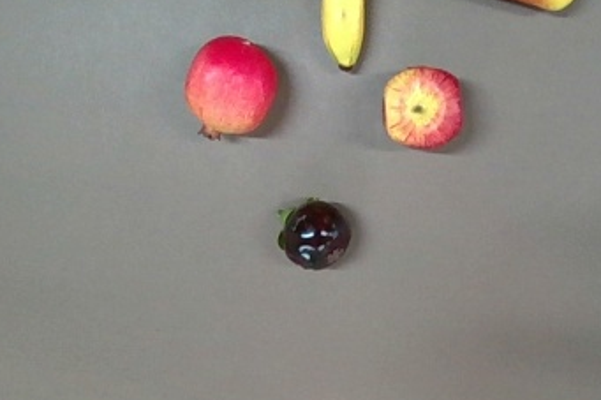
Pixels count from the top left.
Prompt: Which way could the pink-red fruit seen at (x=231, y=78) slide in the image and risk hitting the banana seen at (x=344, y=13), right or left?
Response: right

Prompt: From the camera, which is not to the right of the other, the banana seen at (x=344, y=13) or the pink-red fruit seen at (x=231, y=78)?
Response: the pink-red fruit

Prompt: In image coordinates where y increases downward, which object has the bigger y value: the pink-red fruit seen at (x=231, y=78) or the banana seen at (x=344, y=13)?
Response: the pink-red fruit

